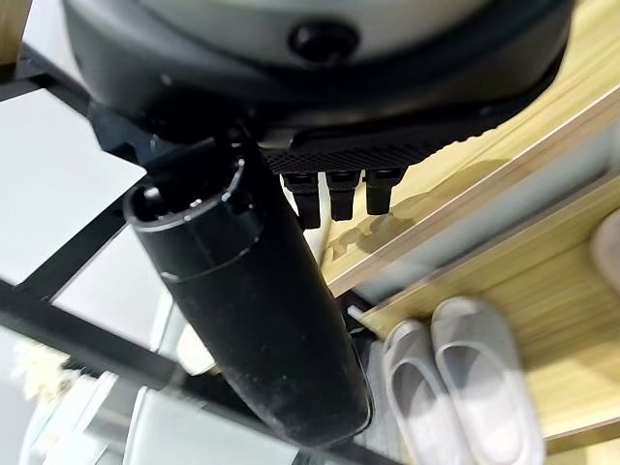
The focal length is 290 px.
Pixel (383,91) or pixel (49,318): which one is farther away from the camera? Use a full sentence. In this photo, of pixel (383,91) and pixel (49,318), the more distant one is pixel (49,318).
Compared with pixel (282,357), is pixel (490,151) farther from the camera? Yes
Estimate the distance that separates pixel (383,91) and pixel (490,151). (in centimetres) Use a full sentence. Pixel (383,91) and pixel (490,151) are 14.6 centimeters apart.
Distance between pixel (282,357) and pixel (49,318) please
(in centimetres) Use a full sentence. In the real scene, pixel (282,357) and pixel (49,318) are separated by 26.1 centimeters, point to point.
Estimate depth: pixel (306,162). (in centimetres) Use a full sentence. From the lens, pixel (306,162) is about 7.2 centimeters away.
